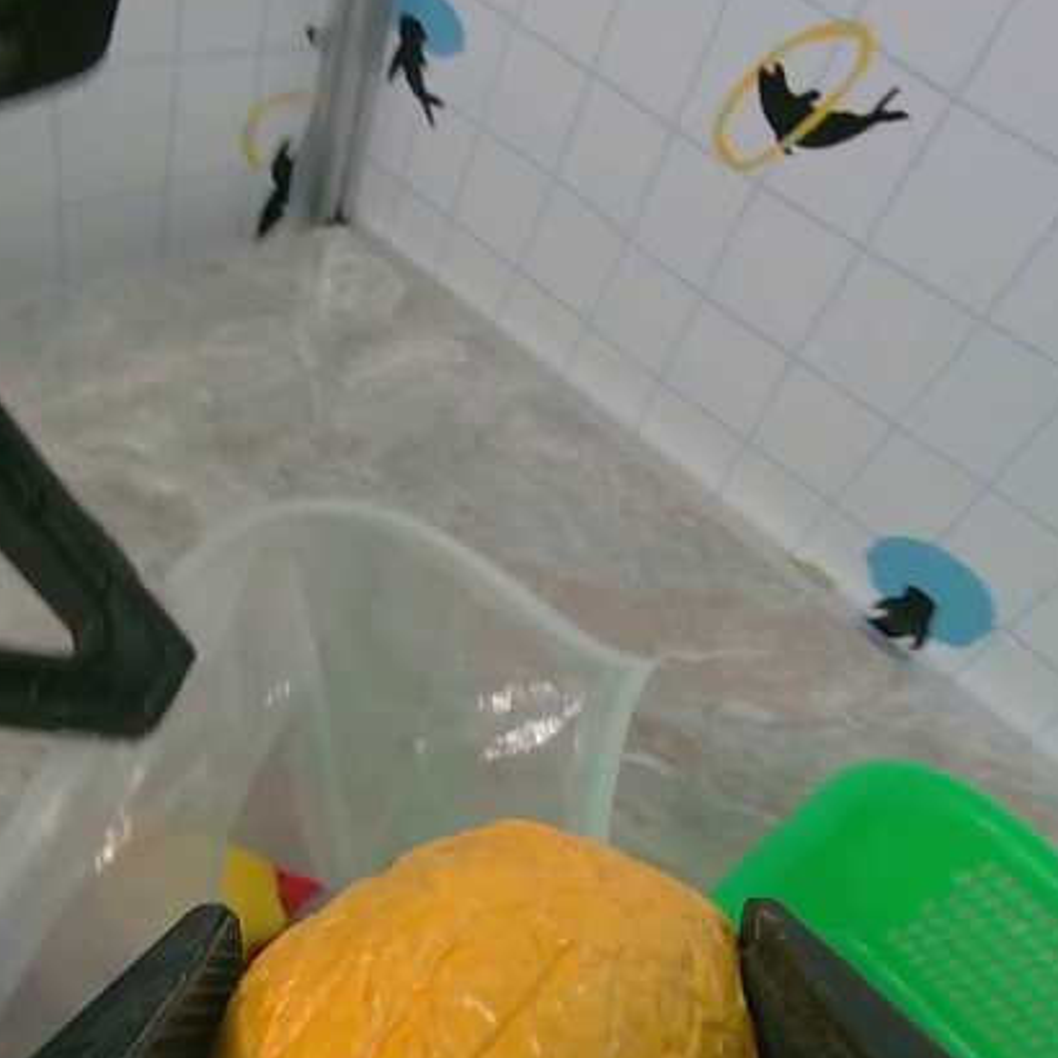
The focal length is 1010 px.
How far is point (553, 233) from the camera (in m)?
0.740
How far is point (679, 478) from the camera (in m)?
0.716
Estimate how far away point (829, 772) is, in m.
0.563
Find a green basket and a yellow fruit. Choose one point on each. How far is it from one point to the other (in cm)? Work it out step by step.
Green basket: at (945, 899), depth ≈ 45.4 cm
Yellow fruit: at (509, 1020), depth ≈ 6.9 cm
Difference in the image plane ≈ 24.1 cm
Depth difference = 45.4 − 6.9 = 38.5 cm
Straight-line distance = √(difference in the image plane² + depth difference²) = √(24.1² + 38.5²) = 45.4 cm
